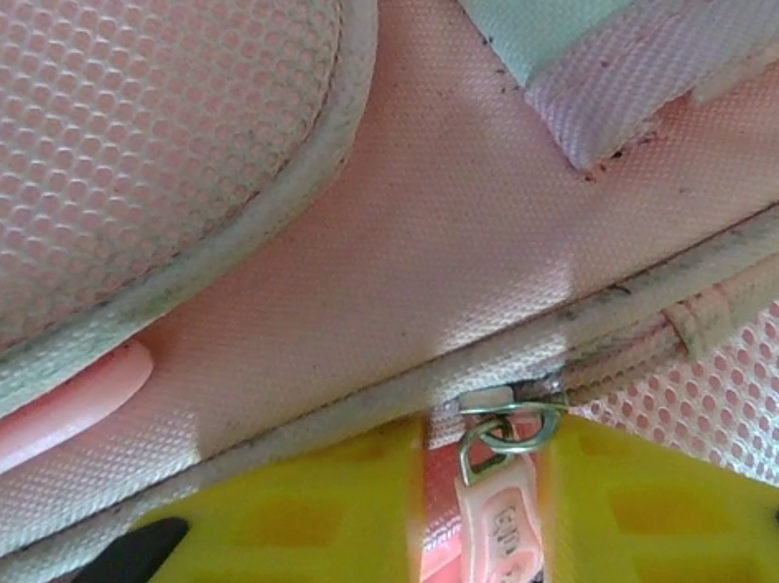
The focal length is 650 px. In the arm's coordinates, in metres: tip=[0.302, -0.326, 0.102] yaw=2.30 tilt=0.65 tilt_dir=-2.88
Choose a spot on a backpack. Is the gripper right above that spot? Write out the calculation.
Backpack: at (438, 226)
Spot straight below the gripper: (482, 444)
Offset right in the image ≈ -0.011 m
Offset up in the image ≈ 0.030 m
Image right, in the arm's axes = (cos(yaw), sin(yaw)) = (cos(2.30), sin(2.30)) = (-0.666, 0.746)
Image up, in the arm's axes = (-sin(yaw), cos(yaw)) = (-0.746, -0.666)
Move = offset right · image right + offset up · image up = -0.011 · (-0.666, 0.746) + 0.030 · (-0.746, -0.666) = (-0.015, -0.028) m
Goal = tip + move = (0.302, -0.326) + (-0.015, -0.028) = (0.287, -0.354) m
Distance to move = √((-0.015)² + (-0.028)²) = 0.032 m
Lined up (within 0.02 m)? 0.032 ≥ 0.02, so no
